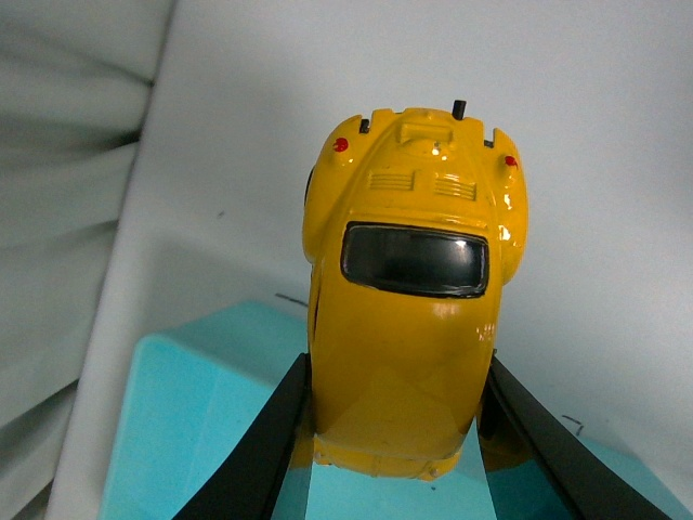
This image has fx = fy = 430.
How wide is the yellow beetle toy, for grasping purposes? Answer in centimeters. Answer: 3.5 cm.
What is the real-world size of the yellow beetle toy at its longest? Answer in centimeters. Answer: 7.7 cm.
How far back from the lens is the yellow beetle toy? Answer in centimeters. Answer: 7.8 cm.
